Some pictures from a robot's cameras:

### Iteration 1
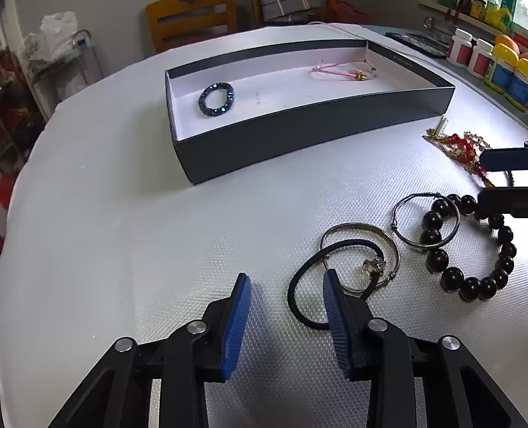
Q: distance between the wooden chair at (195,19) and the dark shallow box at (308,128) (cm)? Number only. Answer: 113.1

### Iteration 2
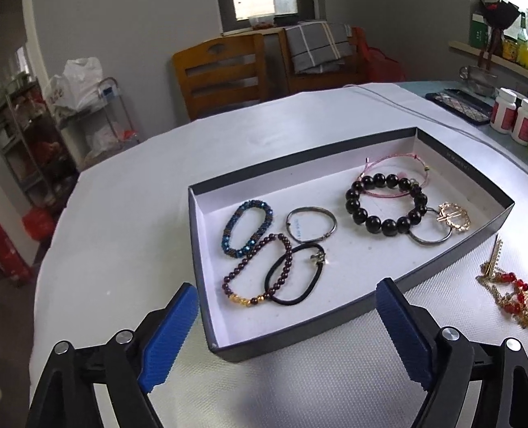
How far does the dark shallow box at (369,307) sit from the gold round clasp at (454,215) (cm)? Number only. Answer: 14.7
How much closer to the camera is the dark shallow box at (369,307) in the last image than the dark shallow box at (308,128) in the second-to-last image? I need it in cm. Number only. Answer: 2.4
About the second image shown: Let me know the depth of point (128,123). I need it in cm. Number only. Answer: 100.4
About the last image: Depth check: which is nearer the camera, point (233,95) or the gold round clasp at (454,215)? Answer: gold round clasp at (454,215)
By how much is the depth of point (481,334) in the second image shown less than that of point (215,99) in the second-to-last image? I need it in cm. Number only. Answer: 13.5
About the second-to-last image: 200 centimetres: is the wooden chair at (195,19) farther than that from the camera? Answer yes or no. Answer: No.
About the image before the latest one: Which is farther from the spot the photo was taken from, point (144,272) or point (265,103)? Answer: point (265,103)
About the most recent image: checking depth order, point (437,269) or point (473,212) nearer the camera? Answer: point (437,269)
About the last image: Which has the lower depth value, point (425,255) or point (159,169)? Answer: point (425,255)
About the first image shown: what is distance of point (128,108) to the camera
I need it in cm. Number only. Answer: 28.7
